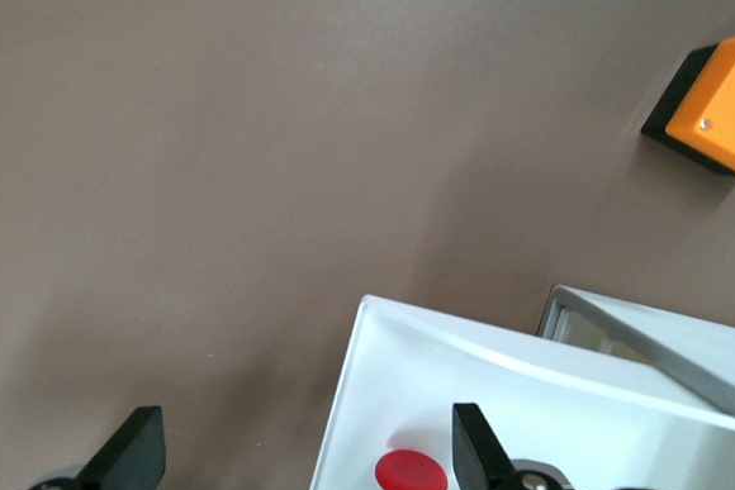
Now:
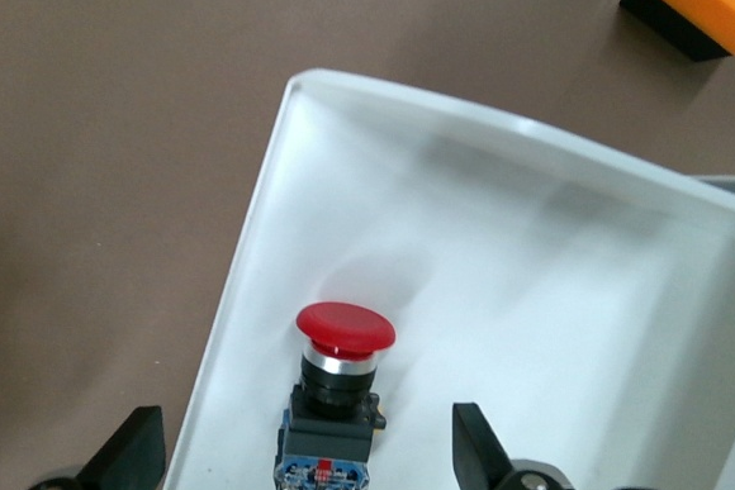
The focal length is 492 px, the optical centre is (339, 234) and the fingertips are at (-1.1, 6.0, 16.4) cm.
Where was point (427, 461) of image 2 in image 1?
out of view
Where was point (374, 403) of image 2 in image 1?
out of view
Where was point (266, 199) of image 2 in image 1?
[349, 379]
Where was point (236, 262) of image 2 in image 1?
[329, 424]
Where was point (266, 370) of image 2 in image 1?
out of view
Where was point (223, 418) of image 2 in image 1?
out of view
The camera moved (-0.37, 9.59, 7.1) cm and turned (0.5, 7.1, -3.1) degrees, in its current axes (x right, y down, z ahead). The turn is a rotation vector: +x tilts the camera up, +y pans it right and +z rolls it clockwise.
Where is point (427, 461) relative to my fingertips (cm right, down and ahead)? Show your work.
In image 1: out of view, so can't triangulate
Depth by eye ≈ 22.8 cm
Right of the camera = (x - centre x) · depth / focal length = (427 - 339) · 22.8 / 492 = 4.1 cm
Down from the camera = (y - centre y) · depth / focal length = (461 - 234) · 22.8 / 492 = 10.5 cm
From the fingertips = (right, down, depth) - fingertips = (4.1, 10.5, 22.8) - (-1.1, 6.0, 16.4) = (5.2, 4.5, 6.4) cm
Is that point where the fingertips would close? no
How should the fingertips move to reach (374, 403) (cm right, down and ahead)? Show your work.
In image 1: out of view, so can't triangulate
Depth by eye ≈ 20.5 cm
Right of the camera = (x - centre x) · depth / focal length = (374 - 339) · 20.5 / 492 = 1.5 cm
Down from the camera = (y - centre y) · depth / focal length = (403 - 234) · 20.5 / 492 = 7.0 cm
From the fingertips = (right, down, depth) - fingertips = (1.5, 7.0, 20.5) - (-1.1, 6.0, 16.4) = (2.6, 1.0, 4.1) cm
Is that point where the fingertips would close? no
